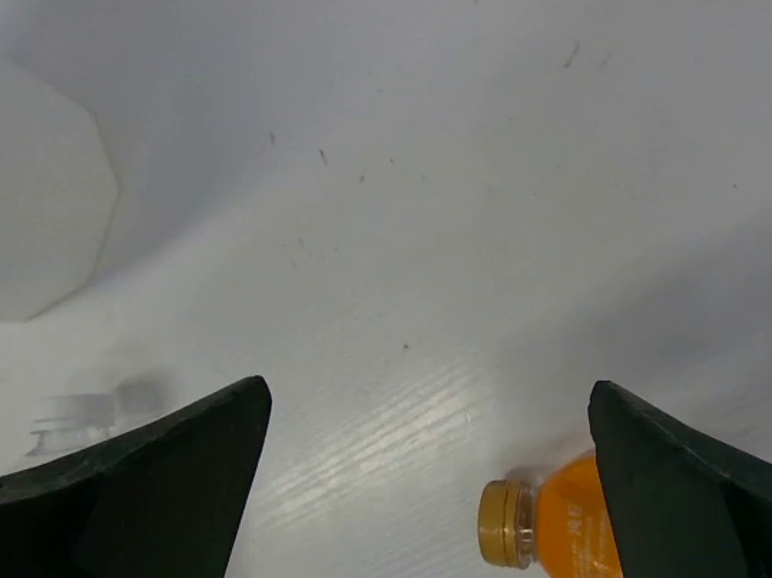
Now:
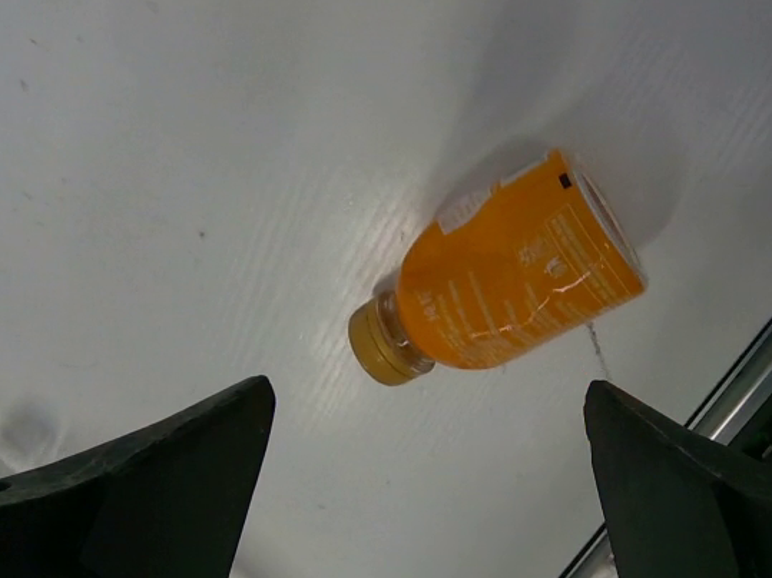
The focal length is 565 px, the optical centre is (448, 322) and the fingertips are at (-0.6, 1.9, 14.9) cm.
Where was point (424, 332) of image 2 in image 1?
[553, 537]
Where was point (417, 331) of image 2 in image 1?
[549, 532]
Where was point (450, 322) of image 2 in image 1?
[588, 544]
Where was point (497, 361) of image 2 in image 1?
out of view
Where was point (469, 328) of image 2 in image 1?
[601, 559]
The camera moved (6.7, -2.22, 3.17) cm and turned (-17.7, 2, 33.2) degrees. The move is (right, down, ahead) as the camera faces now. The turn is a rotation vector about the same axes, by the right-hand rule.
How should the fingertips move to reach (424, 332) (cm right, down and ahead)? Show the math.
In image 1: (553, 537)
Lens distortion: small
With the camera's turn undone = (553, 537) rotated by (17.7, -2, -33.2) degrees = (576, 281)
Shift in x = 576 - 424 = 152 px
Pixels from centre = 576 - 448 = 128 px
Depth = (focal length * move right - pixels from centre * move ahead) / shift = (565 * 6.7 - 128 * 3.17) / 152 = (3785.5 - 405.76) / 152 = 3379.74 / 152 = 22.2 cm
Right of the camera = (x - centre x) * depth / focal length = (424 - 448) * 22.2 / 565 = -0.9 cm
Down from the camera = (y - centre y) * depth / focal length = (332 - 322) * 22.2 / 565 = 0.4 cm
From the fingertips = (right, down, depth) - fingertips = (-0.9, 0.4, 22.2) - (-0.6, 1.9, 14.9) = (-0.3, -1.5, 7.3) cm
Would closing now pinch that exact spot? no
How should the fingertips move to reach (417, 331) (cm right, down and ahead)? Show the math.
In image 1: (549, 532)
Lens distortion: small
With the camera's turn undone = (549, 532) rotated by (17.7, -2, -33.2) degrees = (571, 279)
Shift in x = 571 - 417 = 154 px
Pixels from centre = 571 - 448 = 123 px
Depth = (focal length * move right - pixels from centre * move ahead) / shift = (565 * 6.7 - 123 * 3.17) / 154 = (3785.5 - 389.91) / 154 = 3395.59 / 154 = 22.0 cm
Right of the camera = (x - centre x) * depth / focal length = (417 - 448) * 22.0 / 565 = -1.2 cm
Down from the camera = (y - centre y) * depth / focal length = (331 - 322) * 22.0 / 565 = 0.4 cm
From the fingertips = (right, down, depth) - fingertips = (-1.2, 0.4, 22.0) - (-0.6, 1.9, 14.9) = (-0.6, -1.5, 7.1) cm
Would closing now pinch that exact spot? no
